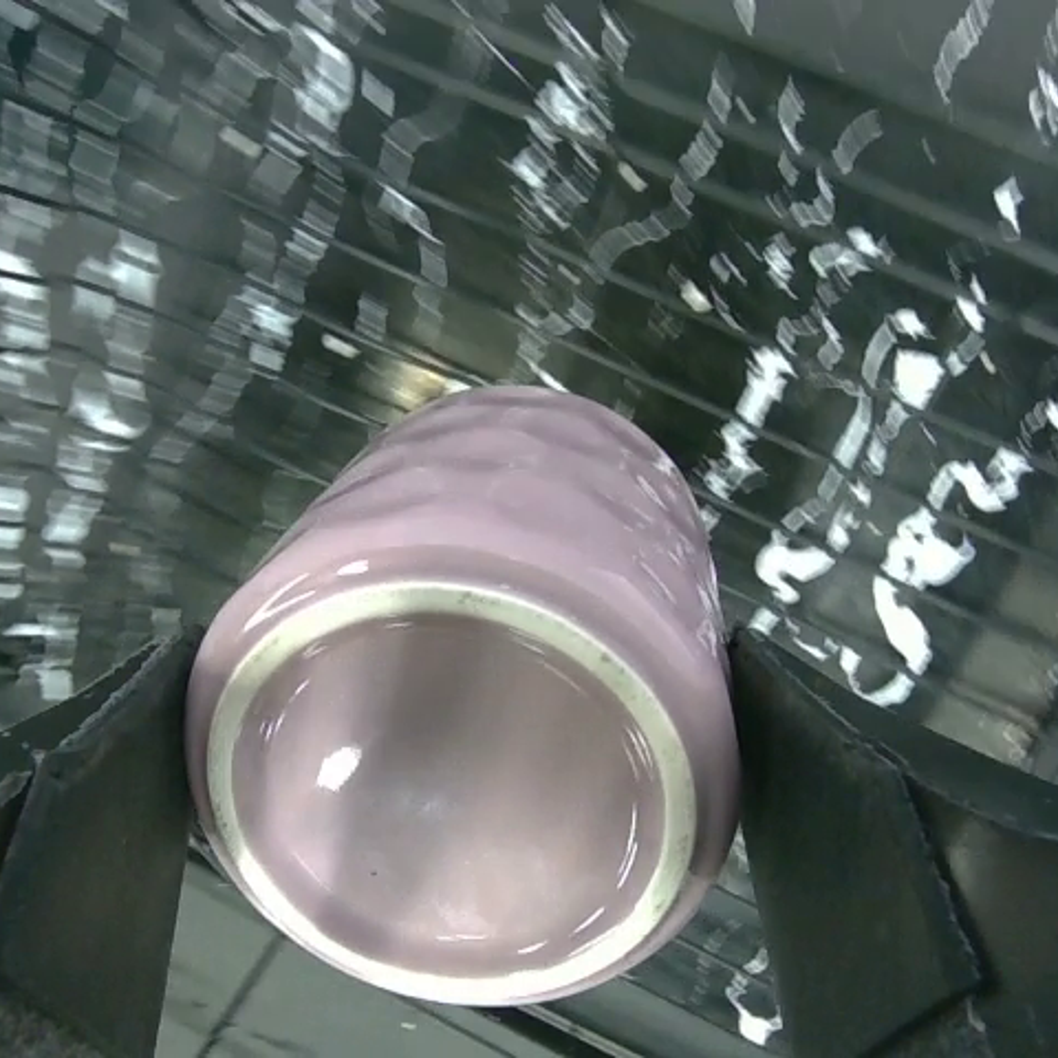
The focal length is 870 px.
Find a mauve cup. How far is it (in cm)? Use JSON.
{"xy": [466, 750], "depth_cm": 11.7}
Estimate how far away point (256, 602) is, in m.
0.113
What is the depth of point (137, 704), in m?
0.108
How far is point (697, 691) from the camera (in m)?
0.110
